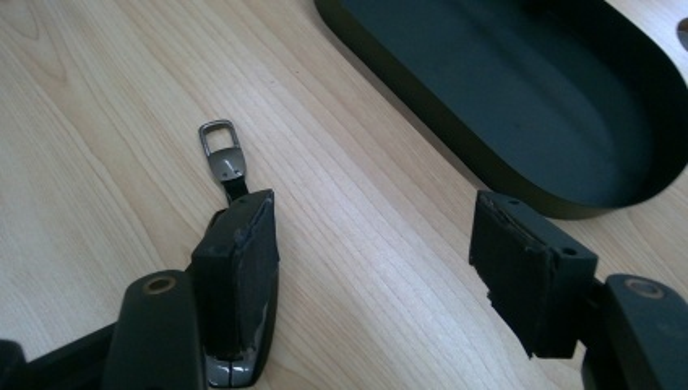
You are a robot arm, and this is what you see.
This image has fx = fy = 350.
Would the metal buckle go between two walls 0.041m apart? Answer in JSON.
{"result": true}

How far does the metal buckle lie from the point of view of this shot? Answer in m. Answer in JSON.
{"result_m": 0.209}

